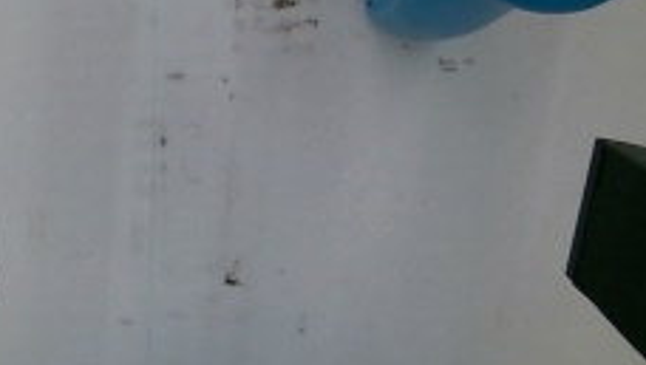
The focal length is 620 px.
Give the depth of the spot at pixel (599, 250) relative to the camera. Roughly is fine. I'd estimate 10 centimeters.
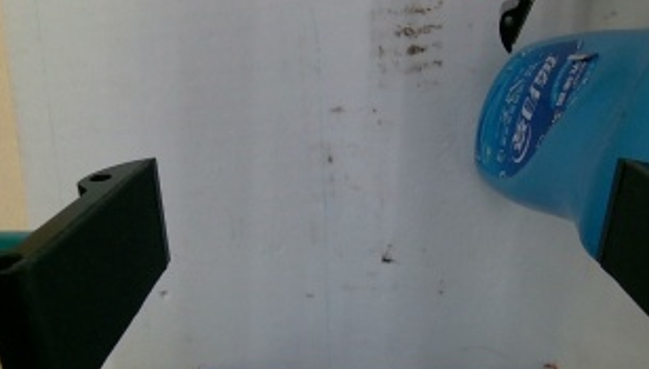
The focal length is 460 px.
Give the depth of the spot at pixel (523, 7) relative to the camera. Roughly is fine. I'd estimate 17 centimeters.
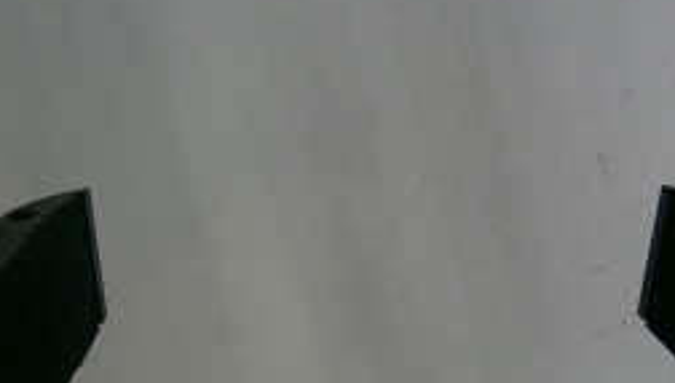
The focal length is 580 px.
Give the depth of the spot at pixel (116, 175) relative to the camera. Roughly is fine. I'd estimate 22 centimeters.
